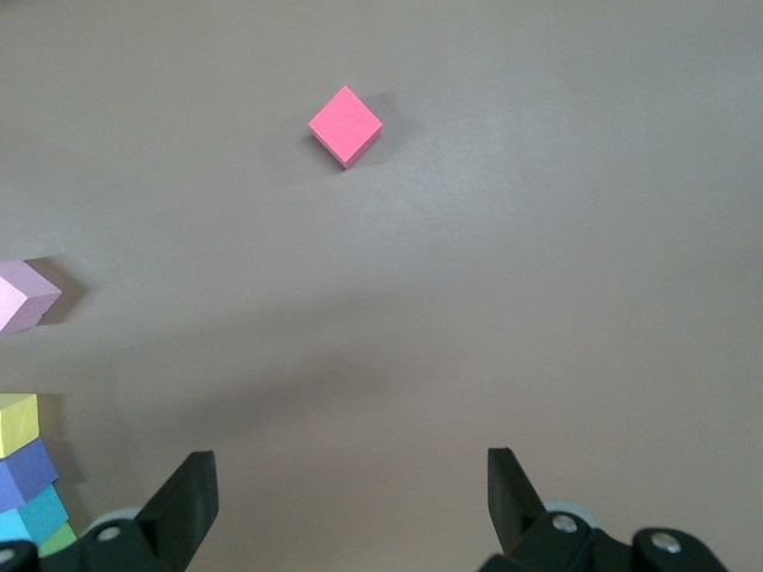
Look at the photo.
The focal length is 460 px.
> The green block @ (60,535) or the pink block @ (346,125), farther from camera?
green block
